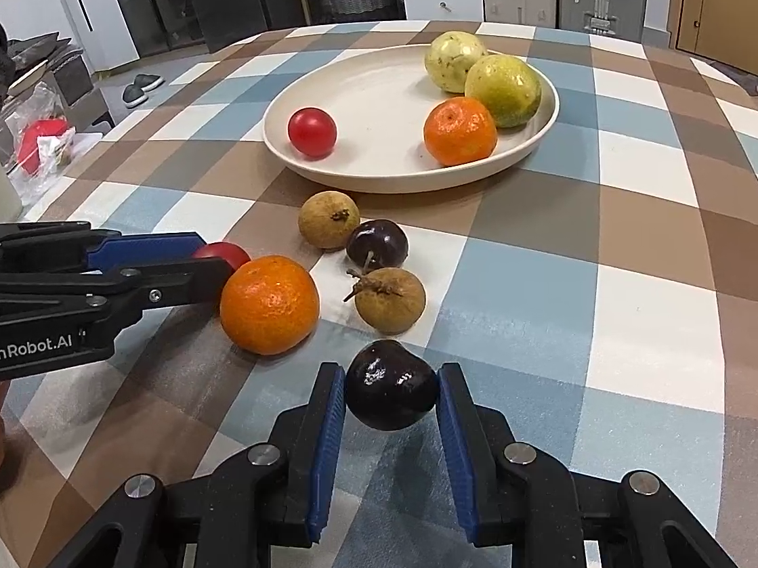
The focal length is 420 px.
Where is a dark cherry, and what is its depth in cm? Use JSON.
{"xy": [391, 384], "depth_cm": 12.0}
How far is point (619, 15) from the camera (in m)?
1.263
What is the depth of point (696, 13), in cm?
142.1
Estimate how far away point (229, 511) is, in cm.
6.1
